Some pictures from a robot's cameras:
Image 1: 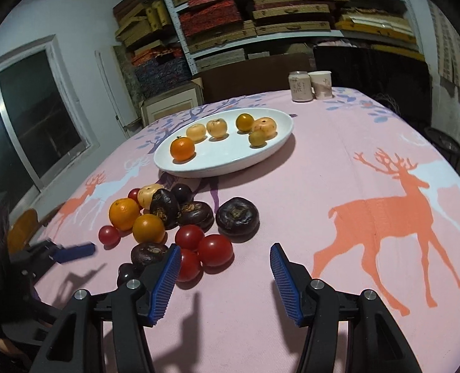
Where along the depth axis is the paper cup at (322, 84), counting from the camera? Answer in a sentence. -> I'd say 450 millimeters.
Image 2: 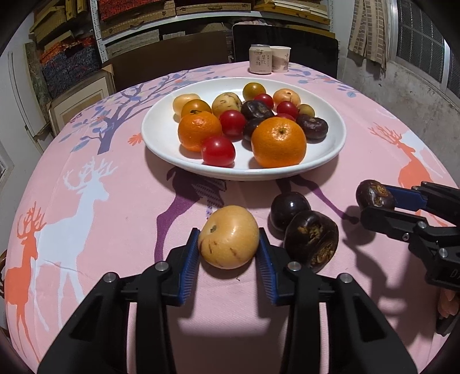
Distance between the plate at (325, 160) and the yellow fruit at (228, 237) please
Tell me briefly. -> roughly 100 millimeters
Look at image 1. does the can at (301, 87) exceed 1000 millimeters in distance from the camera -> nope
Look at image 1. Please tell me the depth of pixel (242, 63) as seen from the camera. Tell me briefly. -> Somewhere near 1198 millimeters.
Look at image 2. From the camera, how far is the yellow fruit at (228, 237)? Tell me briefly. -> Around 98 millimeters.
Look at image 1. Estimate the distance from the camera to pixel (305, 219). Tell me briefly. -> 179 millimeters or so.
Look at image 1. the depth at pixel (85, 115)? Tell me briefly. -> Roughly 1113 millimeters.
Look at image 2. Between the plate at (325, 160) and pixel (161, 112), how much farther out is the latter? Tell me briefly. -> by 94 millimeters
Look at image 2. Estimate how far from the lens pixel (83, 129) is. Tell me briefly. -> About 292 millimeters from the camera.
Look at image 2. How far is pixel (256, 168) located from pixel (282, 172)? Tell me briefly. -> approx 45 millimeters
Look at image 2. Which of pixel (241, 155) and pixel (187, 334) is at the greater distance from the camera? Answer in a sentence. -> I think pixel (241, 155).
